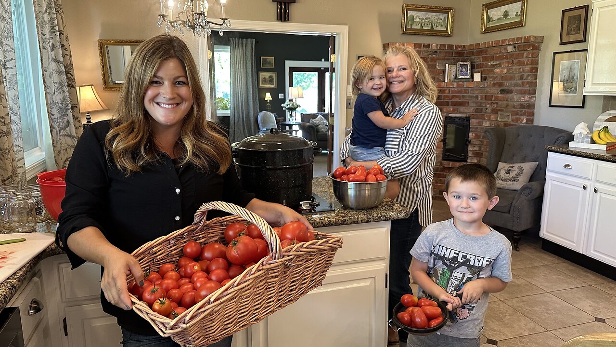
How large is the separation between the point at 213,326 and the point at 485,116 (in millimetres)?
5186

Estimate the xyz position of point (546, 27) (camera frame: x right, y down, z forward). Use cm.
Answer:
(257, -157, 475)

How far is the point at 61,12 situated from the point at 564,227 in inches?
184

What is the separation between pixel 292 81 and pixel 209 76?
5.84 m

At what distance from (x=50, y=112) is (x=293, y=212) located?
9.35 feet

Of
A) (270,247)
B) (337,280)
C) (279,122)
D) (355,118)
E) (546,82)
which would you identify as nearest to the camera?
(270,247)

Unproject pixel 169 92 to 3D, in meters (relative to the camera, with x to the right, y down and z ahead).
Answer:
(-0.40, -0.24, 1.28)

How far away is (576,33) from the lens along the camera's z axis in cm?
439

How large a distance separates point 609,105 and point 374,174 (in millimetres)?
3381

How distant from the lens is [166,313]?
1001 millimetres

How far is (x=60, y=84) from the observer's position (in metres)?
3.53

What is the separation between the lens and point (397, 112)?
2.26m

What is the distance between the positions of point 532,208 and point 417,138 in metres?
2.58

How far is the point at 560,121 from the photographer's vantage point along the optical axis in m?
4.62

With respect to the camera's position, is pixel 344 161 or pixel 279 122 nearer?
pixel 344 161

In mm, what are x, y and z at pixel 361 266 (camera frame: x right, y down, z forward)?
(234, 409, 1938)

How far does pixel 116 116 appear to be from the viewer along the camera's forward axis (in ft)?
4.41

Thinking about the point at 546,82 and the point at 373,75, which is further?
the point at 546,82

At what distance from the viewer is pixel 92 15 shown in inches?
177

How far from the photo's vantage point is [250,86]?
10.1 m

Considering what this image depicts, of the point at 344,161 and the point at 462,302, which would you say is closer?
the point at 462,302

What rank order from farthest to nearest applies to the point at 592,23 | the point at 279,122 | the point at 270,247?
the point at 279,122 → the point at 592,23 → the point at 270,247

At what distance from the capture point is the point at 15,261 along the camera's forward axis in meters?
1.35
